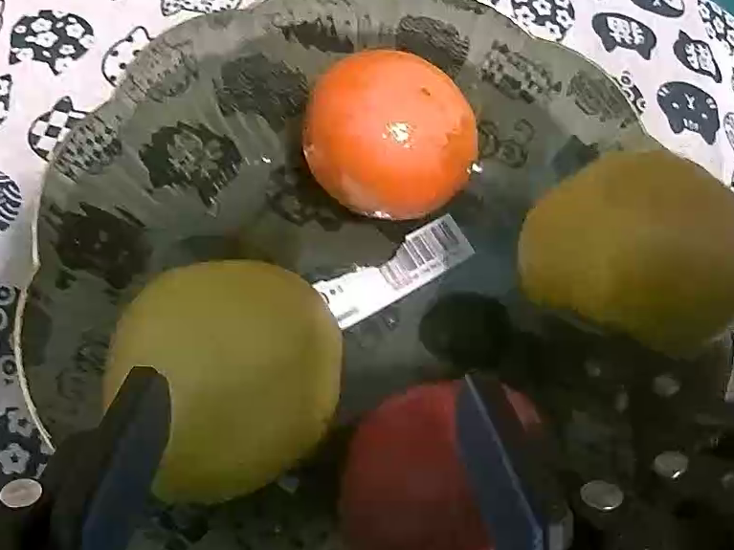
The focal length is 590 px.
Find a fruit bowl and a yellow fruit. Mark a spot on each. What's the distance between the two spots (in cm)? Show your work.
Fruit bowl: pixel (187, 170), depth: about 23.3 cm
Yellow fruit: pixel (245, 342), depth: about 14.7 cm
Difference across the image: about 6.2 cm
Depth difference = 23.3 - 14.7 = 8.6 cm
Total distance = sqrt(difference across the image^2 + depth difference^2) = sqrt(6.2^2 + 8.6^2) = 10.6 cm
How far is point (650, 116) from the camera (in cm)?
25.8
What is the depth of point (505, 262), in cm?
23.5
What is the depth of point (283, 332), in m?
0.154
